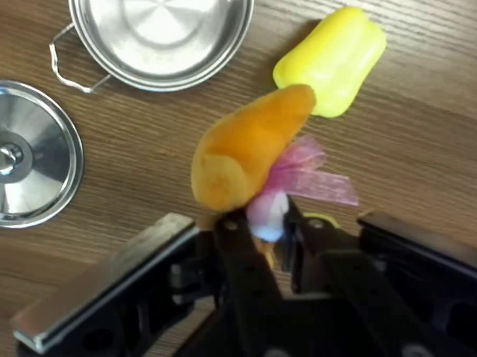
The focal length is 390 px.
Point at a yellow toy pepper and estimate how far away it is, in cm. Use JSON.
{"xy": [330, 62], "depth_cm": 22.1}
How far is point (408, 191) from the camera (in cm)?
29.0
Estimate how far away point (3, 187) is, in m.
0.266
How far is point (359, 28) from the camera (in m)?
0.216
